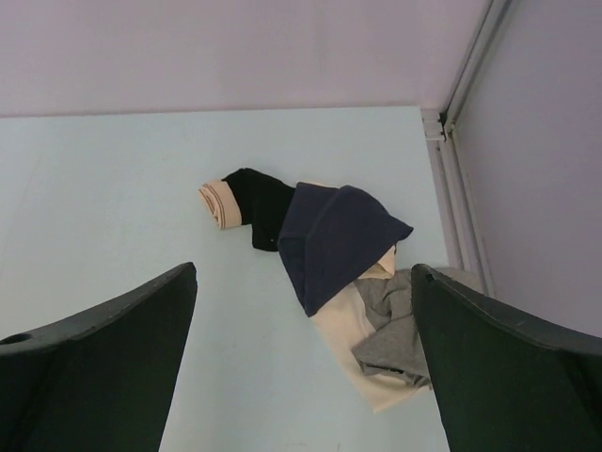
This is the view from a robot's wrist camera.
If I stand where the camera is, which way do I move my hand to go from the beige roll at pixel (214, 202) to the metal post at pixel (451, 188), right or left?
right

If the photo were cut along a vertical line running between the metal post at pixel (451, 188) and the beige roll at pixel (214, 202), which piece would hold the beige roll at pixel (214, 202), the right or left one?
left

